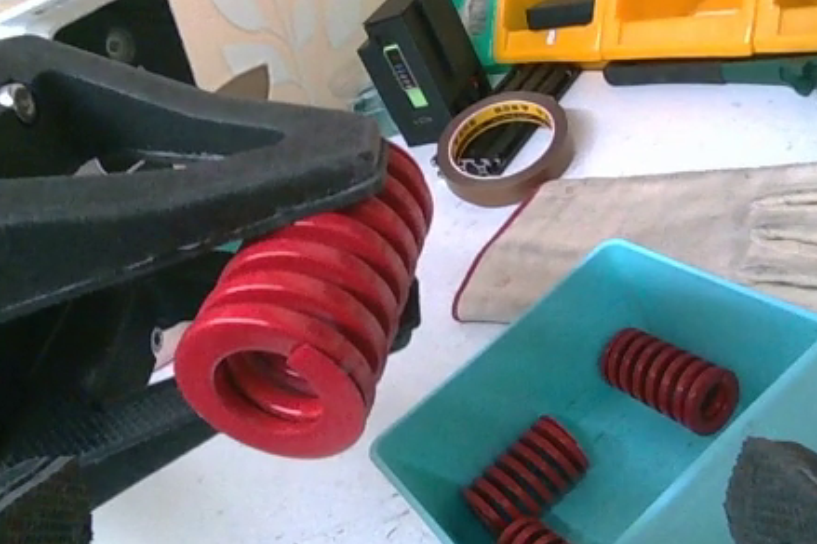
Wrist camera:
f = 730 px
What depth would a depth sensor at the camera report for the teal bin at [717, 323]? I need it in centimetres. Return JSON. Answer: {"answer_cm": 29.0}
from the fingertips, is the large red spring at [283, 351] under 1 centimeter away
Return JSON. Answer: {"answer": false}
Need to know: does aligning with the teal bin at [717, 323] require a leftward move of the jaws? Return JSON. Answer: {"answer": false}
